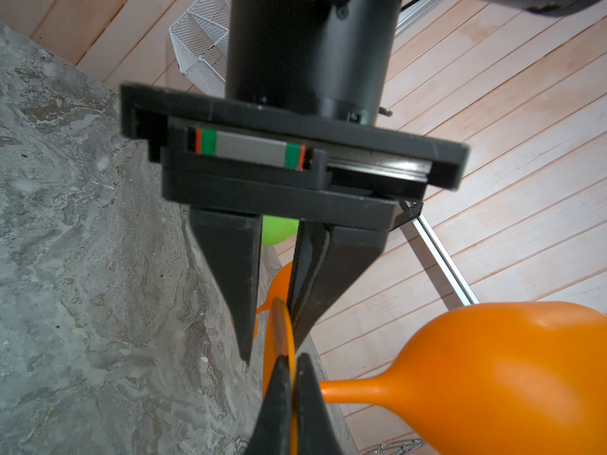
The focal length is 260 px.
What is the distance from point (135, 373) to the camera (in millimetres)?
270

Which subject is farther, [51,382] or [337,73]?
[51,382]

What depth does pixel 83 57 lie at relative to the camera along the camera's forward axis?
462 mm

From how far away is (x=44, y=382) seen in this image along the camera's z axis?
0.20 meters

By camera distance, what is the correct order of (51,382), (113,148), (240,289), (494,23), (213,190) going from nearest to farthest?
(213,190) → (240,289) → (51,382) → (113,148) → (494,23)

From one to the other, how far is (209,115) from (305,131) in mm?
25

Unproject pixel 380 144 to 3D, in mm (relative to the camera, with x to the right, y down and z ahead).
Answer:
(21, -22, 73)

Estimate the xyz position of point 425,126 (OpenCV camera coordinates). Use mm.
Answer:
(321, -250, 684)

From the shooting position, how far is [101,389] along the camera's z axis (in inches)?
9.32

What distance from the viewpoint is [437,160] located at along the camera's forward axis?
0.08 metres

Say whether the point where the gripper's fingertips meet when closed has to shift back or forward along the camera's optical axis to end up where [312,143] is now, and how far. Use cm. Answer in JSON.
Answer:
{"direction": "back", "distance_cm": 2.4}

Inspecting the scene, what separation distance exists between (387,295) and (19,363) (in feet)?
2.12

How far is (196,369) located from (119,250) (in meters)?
0.18

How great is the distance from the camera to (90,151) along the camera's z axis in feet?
1.16

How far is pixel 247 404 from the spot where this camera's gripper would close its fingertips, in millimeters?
361

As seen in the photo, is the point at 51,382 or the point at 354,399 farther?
the point at 51,382

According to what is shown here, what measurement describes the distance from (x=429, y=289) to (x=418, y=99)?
0.47m

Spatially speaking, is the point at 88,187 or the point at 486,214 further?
the point at 486,214

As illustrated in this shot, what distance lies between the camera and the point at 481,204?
62.4cm

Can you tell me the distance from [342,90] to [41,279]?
0.32 meters

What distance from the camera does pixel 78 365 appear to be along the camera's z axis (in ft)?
0.76

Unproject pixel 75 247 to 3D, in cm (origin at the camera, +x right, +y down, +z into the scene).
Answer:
(-25.8, 2.1, 27.6)

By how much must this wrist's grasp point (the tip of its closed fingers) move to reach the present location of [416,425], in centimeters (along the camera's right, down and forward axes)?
(4.4, 1.5, -0.5)

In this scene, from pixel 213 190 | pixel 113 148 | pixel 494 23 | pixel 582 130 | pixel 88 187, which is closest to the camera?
pixel 213 190

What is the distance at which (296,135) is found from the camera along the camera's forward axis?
68mm

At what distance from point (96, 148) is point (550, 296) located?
0.88 metres

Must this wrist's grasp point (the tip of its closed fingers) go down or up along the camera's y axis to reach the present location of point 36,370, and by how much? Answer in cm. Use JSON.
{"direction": "down", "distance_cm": 6.4}
